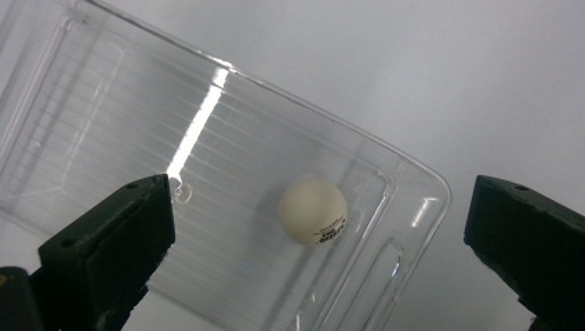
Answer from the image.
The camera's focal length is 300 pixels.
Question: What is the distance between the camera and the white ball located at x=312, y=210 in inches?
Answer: 7.8

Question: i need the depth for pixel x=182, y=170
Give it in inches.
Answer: 8.3

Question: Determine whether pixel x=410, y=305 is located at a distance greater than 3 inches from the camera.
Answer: Yes.

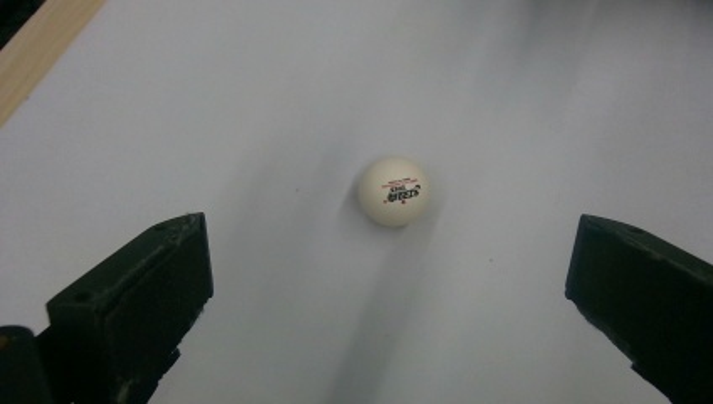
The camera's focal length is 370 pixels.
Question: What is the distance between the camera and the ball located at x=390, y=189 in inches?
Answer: 7.6

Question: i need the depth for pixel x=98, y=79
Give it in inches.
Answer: 11.5

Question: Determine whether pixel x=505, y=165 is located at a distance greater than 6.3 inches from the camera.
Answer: Yes.

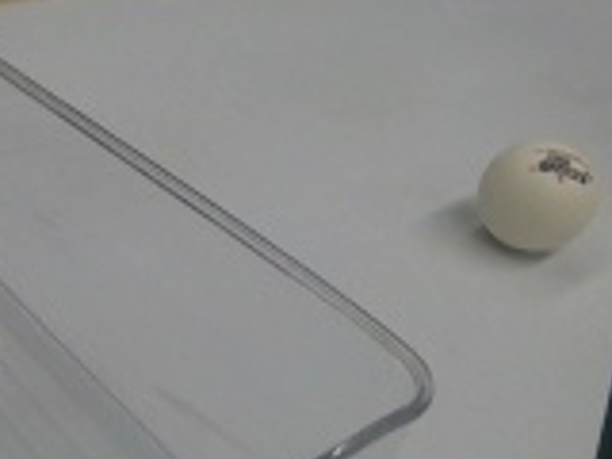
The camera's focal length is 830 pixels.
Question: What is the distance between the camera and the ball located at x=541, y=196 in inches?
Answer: 12.3

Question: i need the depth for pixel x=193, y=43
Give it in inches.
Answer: 18.1

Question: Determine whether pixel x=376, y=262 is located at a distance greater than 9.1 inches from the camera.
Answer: Yes.

